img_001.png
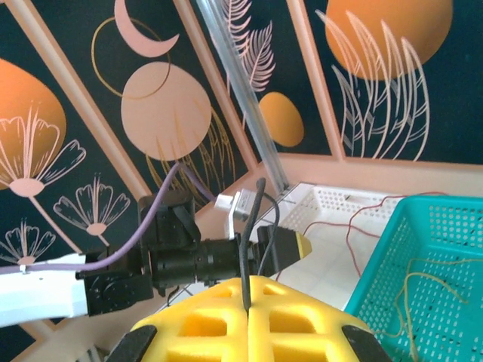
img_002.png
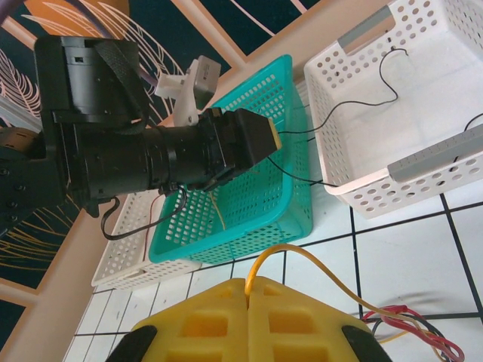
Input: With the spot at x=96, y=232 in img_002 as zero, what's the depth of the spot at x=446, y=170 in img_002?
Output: -633 millimetres
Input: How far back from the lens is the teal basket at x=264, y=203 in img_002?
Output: 502 millimetres
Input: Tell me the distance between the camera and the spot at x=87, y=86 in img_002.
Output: 205 millimetres
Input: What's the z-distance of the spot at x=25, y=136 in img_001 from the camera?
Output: 603 millimetres
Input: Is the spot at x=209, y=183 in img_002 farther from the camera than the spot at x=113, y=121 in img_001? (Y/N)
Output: N
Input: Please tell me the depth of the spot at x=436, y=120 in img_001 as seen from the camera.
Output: 580 millimetres
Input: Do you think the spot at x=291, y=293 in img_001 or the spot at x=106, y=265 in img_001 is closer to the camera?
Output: the spot at x=291, y=293 in img_001
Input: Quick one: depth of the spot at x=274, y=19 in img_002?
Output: 570 millimetres
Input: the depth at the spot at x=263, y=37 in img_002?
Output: 600 millimetres
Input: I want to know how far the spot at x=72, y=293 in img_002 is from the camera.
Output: 802 millimetres
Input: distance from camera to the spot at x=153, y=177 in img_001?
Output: 786 millimetres
